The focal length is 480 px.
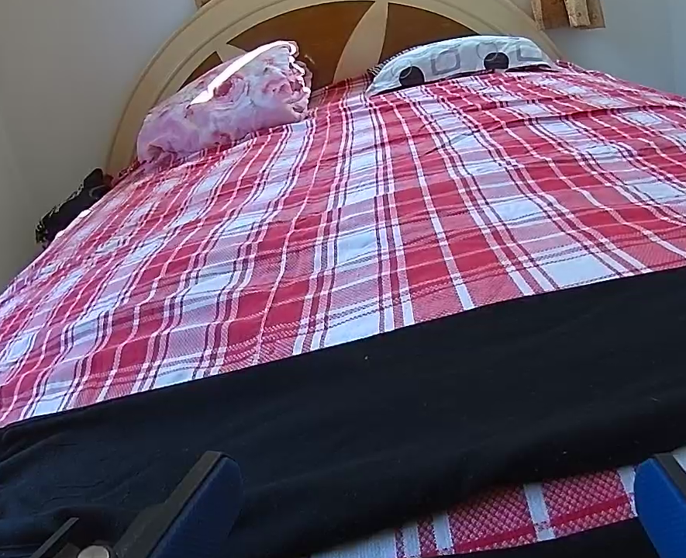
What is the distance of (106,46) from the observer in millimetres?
1537

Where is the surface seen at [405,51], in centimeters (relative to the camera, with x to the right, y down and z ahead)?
(17.6, -75.7, 145.1)

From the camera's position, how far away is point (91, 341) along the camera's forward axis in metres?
0.45

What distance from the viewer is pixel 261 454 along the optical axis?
0.25 metres

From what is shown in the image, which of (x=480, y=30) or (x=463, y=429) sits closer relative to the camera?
(x=463, y=429)

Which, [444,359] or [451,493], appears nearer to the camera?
[451,493]

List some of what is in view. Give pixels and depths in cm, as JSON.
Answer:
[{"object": "headboard", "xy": [354, 8], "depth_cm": 151.7}]

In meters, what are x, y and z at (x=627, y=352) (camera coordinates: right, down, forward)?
(0.140, 0.035, 0.204)

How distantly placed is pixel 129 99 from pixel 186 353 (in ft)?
5.32

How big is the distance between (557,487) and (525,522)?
0.79 inches

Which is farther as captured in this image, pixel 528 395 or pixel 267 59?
pixel 267 59

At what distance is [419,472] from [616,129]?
26.00 inches

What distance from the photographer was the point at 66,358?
44.2 cm

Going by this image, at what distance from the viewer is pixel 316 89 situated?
5.451ft

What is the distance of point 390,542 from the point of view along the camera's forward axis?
0.566ft

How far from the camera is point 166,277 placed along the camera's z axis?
52.3 centimetres

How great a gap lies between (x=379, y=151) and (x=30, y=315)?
23.64 inches

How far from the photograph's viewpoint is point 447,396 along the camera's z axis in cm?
22.8
